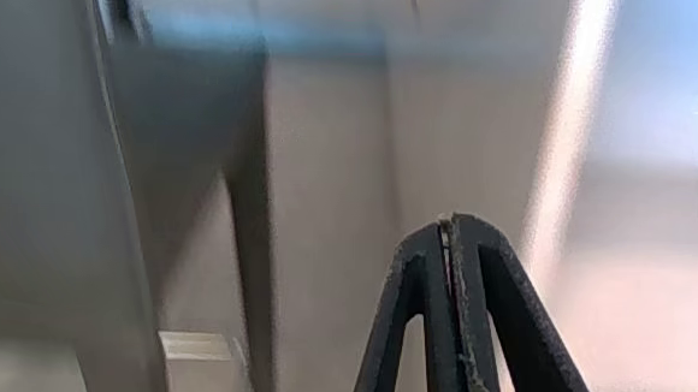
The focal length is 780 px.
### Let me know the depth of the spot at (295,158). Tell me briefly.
Somewhere near 179.1 cm.

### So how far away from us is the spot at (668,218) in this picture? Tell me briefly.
Its depth is about 73.4 cm.

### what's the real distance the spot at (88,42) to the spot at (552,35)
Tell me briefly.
About 23.7 cm apart.

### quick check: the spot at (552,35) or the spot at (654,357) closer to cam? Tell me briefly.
Going with the spot at (552,35).

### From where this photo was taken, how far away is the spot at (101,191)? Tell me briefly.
I'd say 38.6 cm.

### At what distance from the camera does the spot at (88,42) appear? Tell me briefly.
Its depth is about 35.4 cm.

